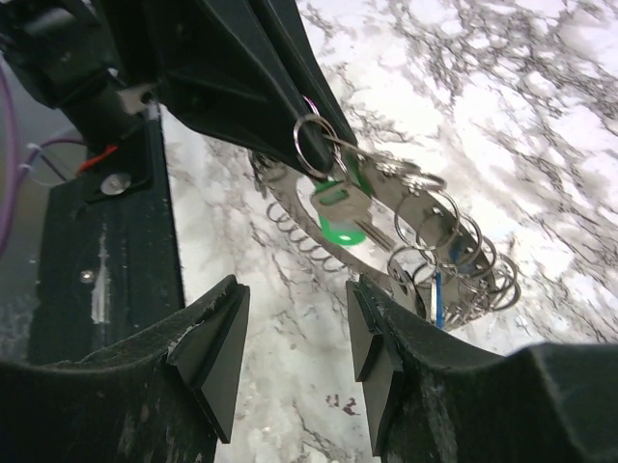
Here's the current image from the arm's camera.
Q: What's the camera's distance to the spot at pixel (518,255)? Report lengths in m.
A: Depth: 0.266 metres.
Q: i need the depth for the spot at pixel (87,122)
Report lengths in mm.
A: I'd estimate 377 millimetres.
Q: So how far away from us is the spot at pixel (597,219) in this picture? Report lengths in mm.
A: Somewhere near 270 millimetres.
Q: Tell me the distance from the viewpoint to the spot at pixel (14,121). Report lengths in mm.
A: Close to 483 millimetres.
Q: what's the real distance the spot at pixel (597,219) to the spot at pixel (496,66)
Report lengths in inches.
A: My estimate is 7.7 inches.
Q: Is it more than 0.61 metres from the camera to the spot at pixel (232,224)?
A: no
